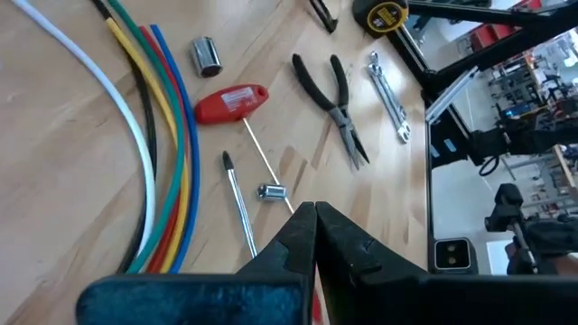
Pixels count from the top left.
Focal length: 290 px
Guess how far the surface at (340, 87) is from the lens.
38.4 centimeters.

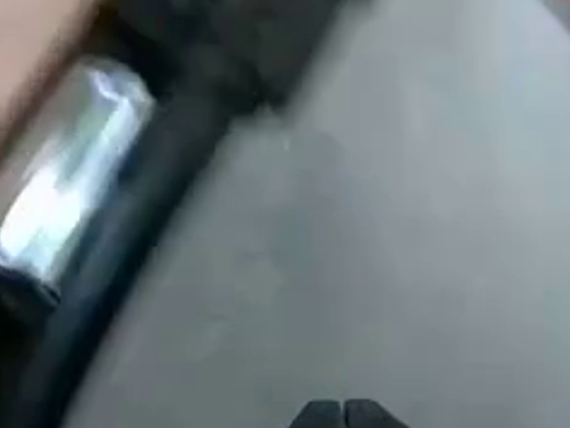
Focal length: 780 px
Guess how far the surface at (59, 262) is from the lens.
9.1 centimeters.

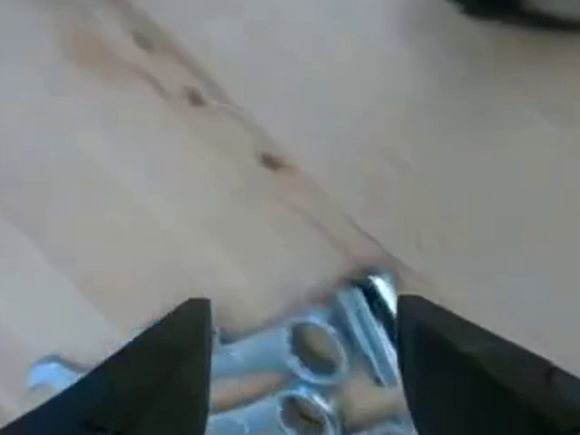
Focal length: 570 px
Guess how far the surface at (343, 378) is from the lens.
15.8 centimeters.

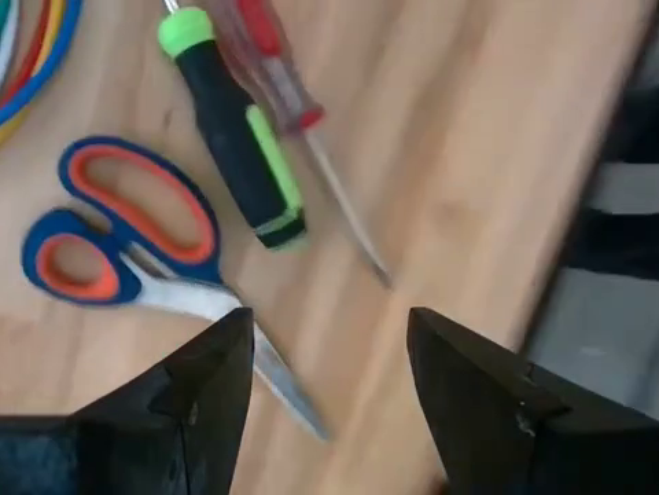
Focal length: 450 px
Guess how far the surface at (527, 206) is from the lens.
28.6 centimeters.

